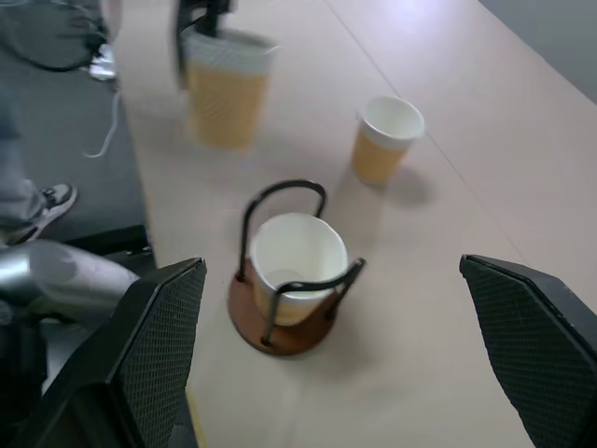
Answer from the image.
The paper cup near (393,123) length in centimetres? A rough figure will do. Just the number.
10
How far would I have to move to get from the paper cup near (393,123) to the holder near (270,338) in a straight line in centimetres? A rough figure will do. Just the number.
29
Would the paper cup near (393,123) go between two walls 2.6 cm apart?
no
